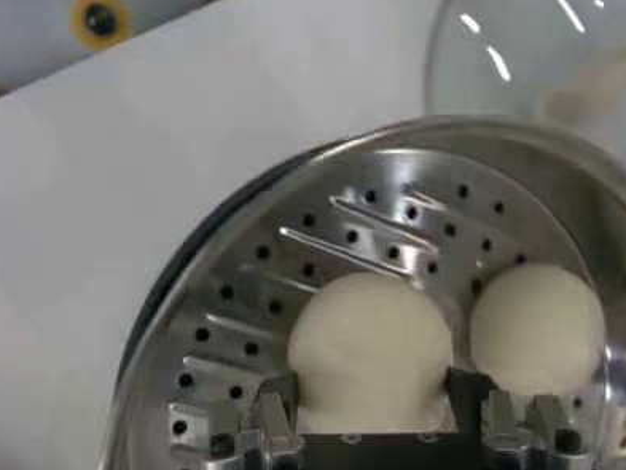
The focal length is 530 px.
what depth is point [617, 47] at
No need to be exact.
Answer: approx. 483 millimeters
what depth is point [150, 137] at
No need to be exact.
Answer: approx. 388 millimeters
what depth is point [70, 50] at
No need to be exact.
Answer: approx. 841 millimeters
